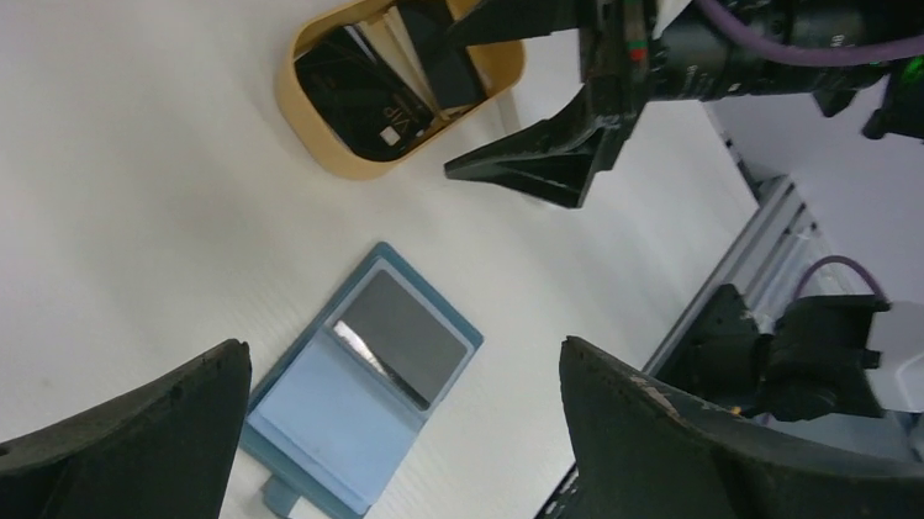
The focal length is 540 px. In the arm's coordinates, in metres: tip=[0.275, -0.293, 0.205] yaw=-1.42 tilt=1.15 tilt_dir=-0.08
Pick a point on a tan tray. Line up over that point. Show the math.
Tan tray: pixel (497, 57)
Spot straight below the gripper: (258, 372)
Gap right in the picture ≈ 0.159 m
Gap up in the picture ≈ 0.237 m
Picture right, in the arm's axes = (cos(yaw), sin(yaw)) = (cos(-1.42), sin(-1.42)) = (0.150, -0.989)
Picture up, in the arm's axes = (-sin(yaw), cos(yaw)) = (0.989, 0.150)
Move = gap right × picture right + gap up × picture up = 0.159 × (0.150, -0.989) + 0.237 × (0.989, 0.150) = (0.258, -0.122) m
New position = tip + move = (0.275, -0.293) + (0.258, -0.122) = (0.533, -0.415) m
Distance to move = √(0.258² + (-0.122)²) = 0.285 m
Lined up before the move (within 0.02 m)? 0.285 ≥ 0.02, so no
